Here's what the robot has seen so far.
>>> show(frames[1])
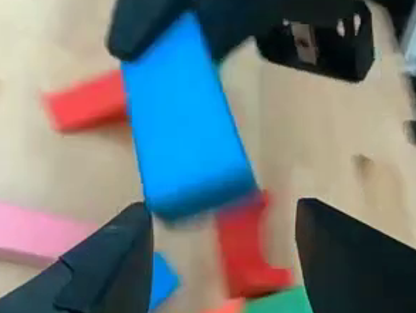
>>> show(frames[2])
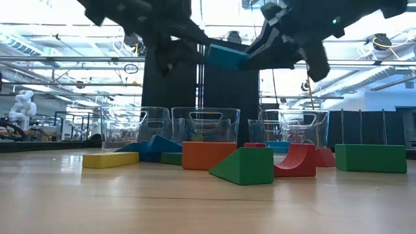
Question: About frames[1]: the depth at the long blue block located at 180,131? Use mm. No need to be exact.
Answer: 103 millimeters from the camera.

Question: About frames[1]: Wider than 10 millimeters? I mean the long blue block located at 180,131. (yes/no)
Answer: Yes.

